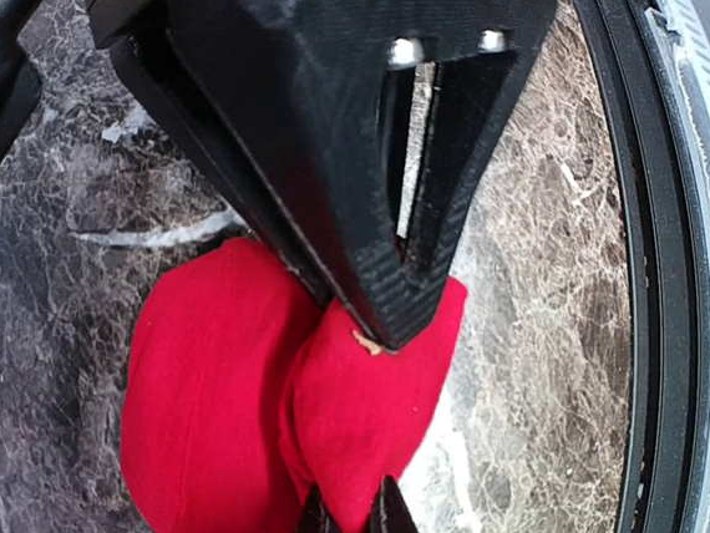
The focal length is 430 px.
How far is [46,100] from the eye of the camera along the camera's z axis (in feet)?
0.34

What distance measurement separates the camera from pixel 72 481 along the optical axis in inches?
3.47

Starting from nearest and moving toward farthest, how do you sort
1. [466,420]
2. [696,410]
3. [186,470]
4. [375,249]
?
[375,249], [186,470], [466,420], [696,410]

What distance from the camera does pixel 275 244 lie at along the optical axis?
80 mm

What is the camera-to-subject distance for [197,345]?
0.10 meters

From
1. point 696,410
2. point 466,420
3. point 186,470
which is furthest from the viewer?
point 696,410

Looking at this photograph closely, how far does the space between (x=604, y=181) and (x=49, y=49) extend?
20.3 cm

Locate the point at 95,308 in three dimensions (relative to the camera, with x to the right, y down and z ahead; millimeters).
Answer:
(-68, 11, 98)

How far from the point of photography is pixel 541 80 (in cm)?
14.2

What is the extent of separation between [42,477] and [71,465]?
1.1 cm

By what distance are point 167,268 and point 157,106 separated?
0.171 ft

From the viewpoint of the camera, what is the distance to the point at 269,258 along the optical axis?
104 mm

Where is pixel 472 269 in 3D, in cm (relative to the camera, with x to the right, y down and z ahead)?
(3.4, 0.1, 12.2)

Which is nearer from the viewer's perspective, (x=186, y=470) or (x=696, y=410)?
(x=186, y=470)

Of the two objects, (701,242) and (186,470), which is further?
(701,242)

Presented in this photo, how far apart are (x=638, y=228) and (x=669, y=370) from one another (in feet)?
0.19

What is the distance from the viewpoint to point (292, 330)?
0.334 ft

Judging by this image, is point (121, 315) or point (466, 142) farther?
point (121, 315)

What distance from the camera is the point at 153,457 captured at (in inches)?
3.36

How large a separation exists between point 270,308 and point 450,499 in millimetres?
75

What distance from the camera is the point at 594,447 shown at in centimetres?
12.2

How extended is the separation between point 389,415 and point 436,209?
0.04 metres

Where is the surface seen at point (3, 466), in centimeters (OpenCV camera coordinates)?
(-10.0, 5.7, 8.3)
